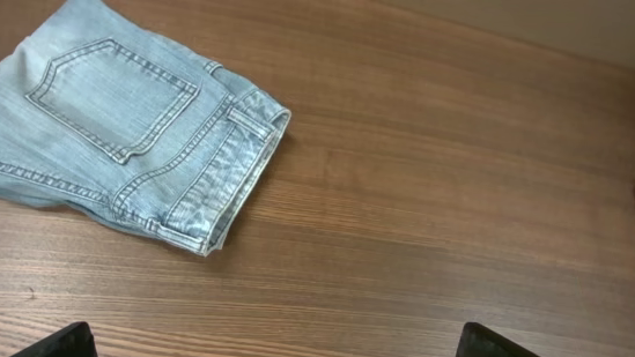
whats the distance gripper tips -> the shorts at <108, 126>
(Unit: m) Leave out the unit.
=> 0.333
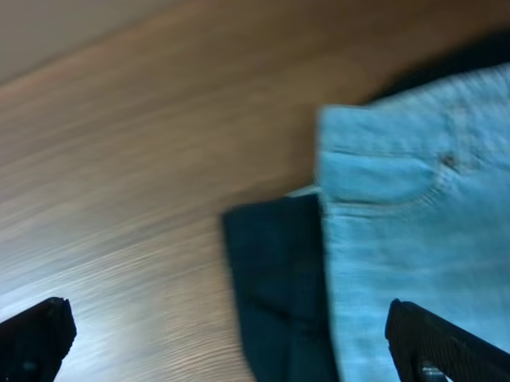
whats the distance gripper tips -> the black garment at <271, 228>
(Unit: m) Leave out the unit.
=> 0.191
